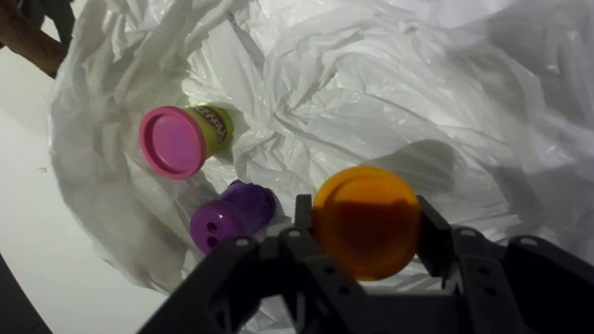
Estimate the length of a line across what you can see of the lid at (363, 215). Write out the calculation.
True size ≈ 5.0 cm
Edges: (325, 182), (412, 258)
Apparent size = √((412 − 325)² + (258 − 182)²) = 116 px
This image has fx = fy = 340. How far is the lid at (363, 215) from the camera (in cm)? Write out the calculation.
Distance from the camera = focal length × true size ÷ apparent size = 340 × 5.0 ÷ 116 = 14.7 cm
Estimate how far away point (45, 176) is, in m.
0.372
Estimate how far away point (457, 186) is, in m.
0.219
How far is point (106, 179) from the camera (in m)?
0.234
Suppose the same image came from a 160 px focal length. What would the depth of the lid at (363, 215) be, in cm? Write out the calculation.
Distance from the camera = focal length × true size ÷ apparent size = 160 × 5.0 ÷ 116 = 6.9 cm
